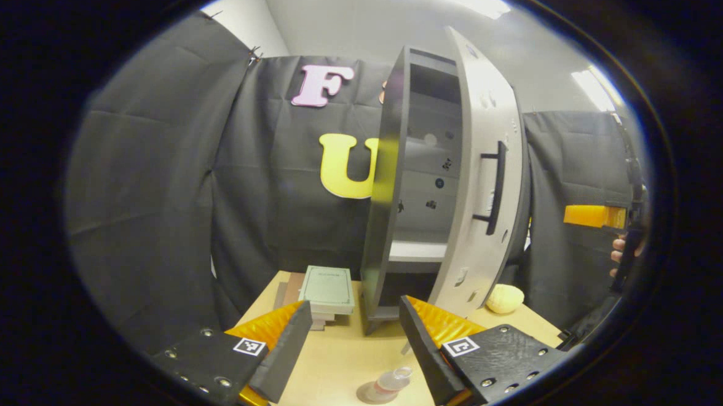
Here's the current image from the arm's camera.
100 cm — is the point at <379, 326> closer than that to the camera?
yes

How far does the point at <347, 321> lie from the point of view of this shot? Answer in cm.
56.7 cm

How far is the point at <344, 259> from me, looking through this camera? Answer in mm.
892 mm

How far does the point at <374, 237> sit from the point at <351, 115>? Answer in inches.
26.1 in

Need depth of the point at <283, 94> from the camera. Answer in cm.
78.7 cm

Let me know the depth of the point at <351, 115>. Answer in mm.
854 mm

